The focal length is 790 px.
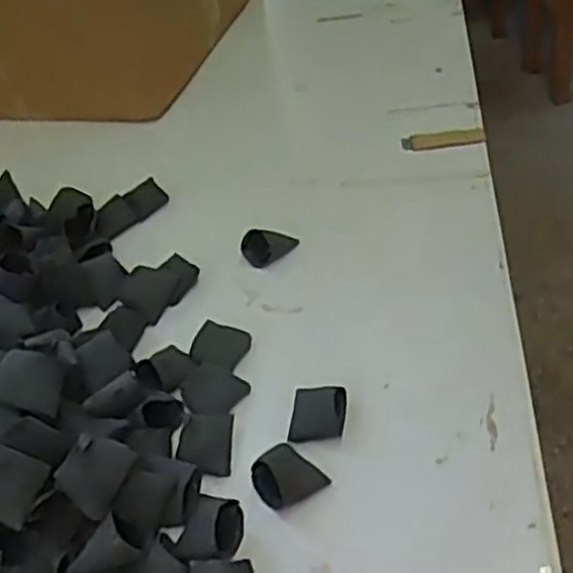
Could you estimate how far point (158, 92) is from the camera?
82.4cm

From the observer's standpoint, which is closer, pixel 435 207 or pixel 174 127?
pixel 435 207

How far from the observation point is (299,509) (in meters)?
0.47

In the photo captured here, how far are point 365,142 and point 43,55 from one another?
1.135 feet

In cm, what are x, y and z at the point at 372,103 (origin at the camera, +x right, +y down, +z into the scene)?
(8.8, -18.7, 80.0)

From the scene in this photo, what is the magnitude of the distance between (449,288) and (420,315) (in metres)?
0.03

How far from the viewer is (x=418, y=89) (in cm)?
79.2

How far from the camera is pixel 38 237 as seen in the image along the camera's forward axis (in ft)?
2.17

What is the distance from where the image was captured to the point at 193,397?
1.774 ft

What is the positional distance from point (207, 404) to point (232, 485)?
0.208ft

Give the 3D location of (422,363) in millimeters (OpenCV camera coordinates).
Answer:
(94, 53, 534)

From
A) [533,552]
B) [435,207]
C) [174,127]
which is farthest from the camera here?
[174,127]

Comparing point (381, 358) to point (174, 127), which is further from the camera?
point (174, 127)

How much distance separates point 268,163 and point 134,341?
0.24 m

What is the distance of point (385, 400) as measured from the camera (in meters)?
0.52

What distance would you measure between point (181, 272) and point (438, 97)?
322mm

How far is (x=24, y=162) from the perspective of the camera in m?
0.87

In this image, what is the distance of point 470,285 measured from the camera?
583mm

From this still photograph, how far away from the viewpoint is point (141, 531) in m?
0.46

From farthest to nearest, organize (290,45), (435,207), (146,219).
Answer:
(290,45), (146,219), (435,207)

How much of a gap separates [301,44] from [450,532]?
0.61 metres

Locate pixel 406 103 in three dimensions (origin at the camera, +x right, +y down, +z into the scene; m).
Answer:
(0.121, -0.185, 0.785)

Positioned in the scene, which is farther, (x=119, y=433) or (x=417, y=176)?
(x=417, y=176)
